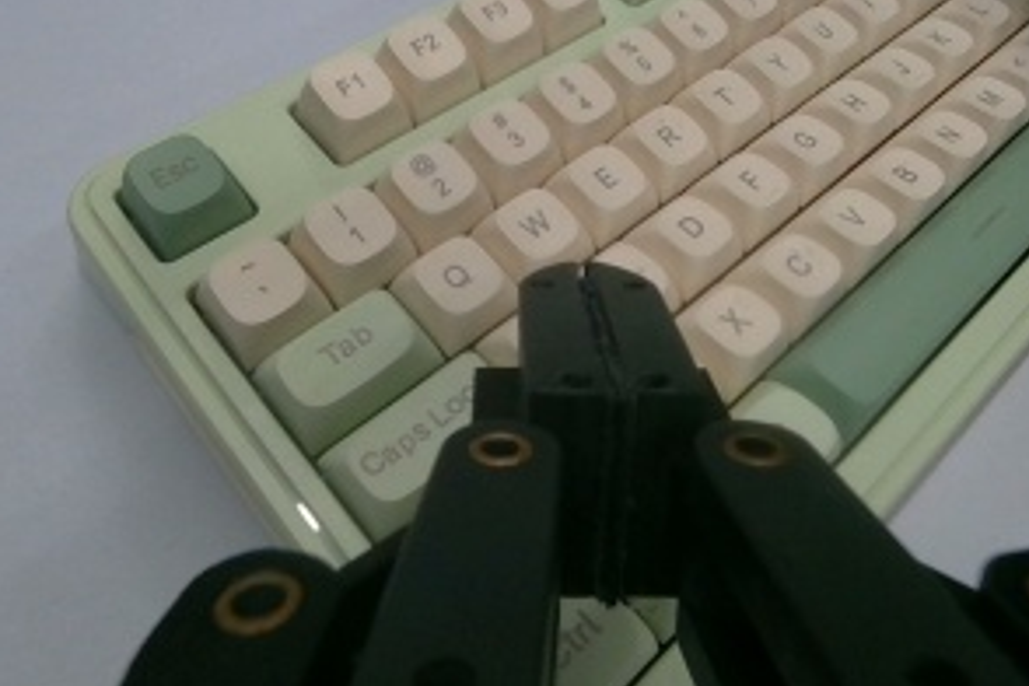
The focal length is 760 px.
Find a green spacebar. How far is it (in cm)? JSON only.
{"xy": [869, 344], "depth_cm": 13.7}
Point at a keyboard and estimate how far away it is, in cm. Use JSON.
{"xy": [782, 99], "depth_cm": 17.1}
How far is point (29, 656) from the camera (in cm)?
12.5
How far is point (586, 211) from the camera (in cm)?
14.8
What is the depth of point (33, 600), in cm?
13.0
